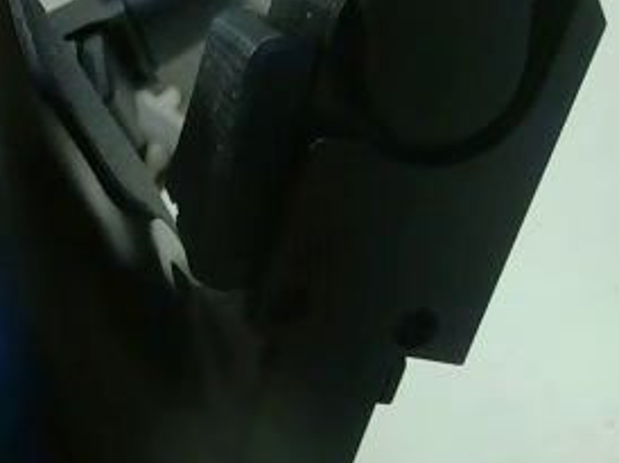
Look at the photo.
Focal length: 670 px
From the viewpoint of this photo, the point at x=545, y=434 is 25.9 centimetres away.
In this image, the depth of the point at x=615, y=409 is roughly 24.7 centimetres.
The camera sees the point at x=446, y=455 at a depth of 28.1 centimetres.
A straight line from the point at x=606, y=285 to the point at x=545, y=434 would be 5.8 centimetres long.
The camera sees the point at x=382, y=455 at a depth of 30.0 centimetres.
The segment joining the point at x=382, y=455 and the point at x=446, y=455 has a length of 3.0 centimetres.
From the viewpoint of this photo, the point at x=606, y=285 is 27.0 centimetres away.
